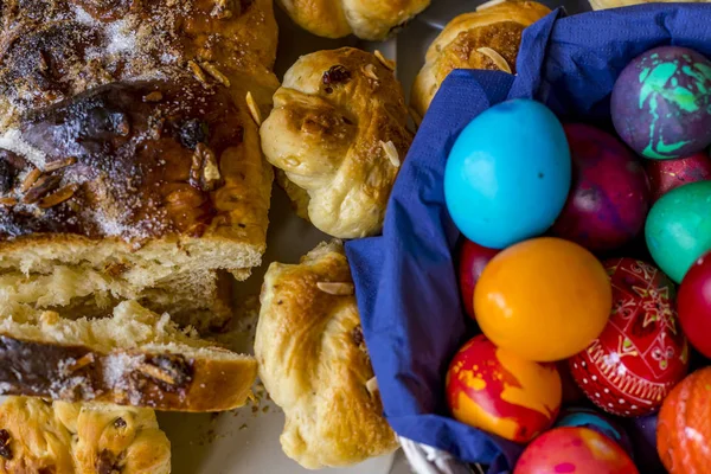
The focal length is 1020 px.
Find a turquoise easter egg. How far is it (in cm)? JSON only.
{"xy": [508, 174], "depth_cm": 36.1}
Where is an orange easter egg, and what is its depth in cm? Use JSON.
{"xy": [543, 299], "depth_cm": 35.3}
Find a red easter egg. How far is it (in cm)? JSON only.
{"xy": [634, 344], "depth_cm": 36.3}
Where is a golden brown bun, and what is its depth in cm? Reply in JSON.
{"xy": [319, 363], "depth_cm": 41.0}
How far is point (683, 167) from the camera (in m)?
0.39
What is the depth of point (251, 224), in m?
0.43
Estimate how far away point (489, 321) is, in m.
0.36
